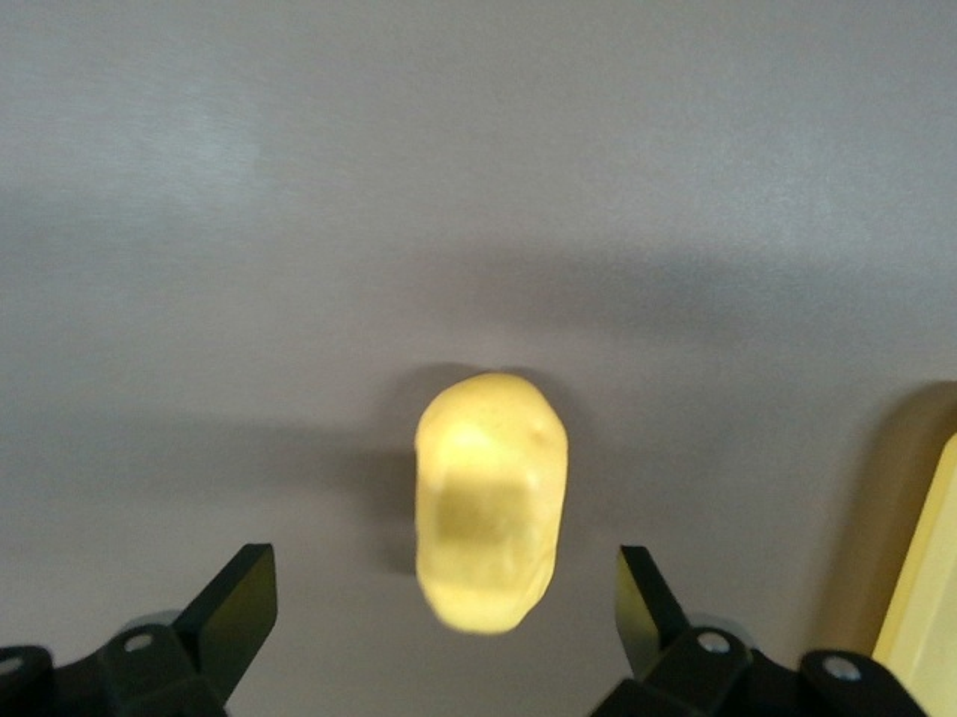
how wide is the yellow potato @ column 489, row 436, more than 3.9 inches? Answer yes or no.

no

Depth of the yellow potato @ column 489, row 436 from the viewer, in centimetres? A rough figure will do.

18

